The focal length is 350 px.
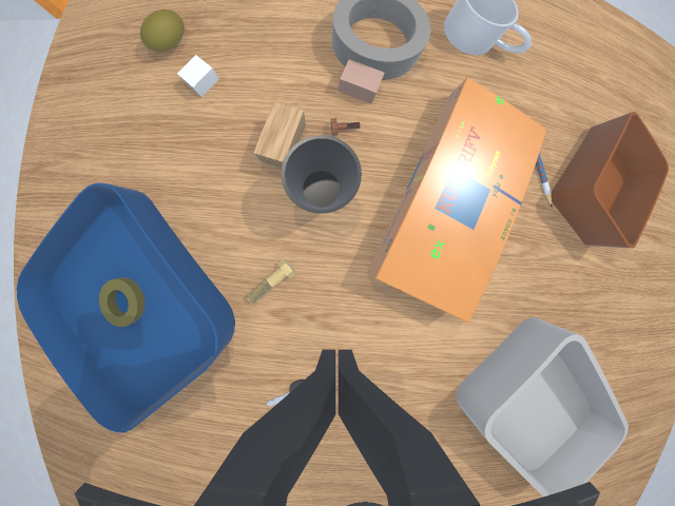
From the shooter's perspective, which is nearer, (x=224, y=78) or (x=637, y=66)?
(x=224, y=78)

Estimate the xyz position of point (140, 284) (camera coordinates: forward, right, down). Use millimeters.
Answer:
(368, -235, 37)

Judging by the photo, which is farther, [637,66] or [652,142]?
[637,66]

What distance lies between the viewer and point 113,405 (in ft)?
1.144

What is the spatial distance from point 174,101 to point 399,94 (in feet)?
0.886

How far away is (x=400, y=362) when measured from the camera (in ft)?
1.282

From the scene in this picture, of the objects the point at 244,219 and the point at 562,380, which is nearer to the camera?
the point at 244,219

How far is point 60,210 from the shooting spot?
360 millimetres

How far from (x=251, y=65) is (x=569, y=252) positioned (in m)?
0.470

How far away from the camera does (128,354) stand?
37.2cm

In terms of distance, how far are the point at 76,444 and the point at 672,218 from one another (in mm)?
1061

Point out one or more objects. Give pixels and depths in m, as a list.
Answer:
- block (280,134): 0.323 m
- box (460,201): 0.321 m
- cup (321,174): 0.371 m
- bolt (272,280): 0.364 m
- bin (137,350): 0.372 m

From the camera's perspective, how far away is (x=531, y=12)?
1.229 ft

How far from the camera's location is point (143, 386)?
1.231 ft

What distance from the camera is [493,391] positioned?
0.336 m

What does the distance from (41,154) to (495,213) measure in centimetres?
58.9

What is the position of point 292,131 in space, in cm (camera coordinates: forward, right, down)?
(32.4, -4.4, -11.9)

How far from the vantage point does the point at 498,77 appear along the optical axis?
378 mm
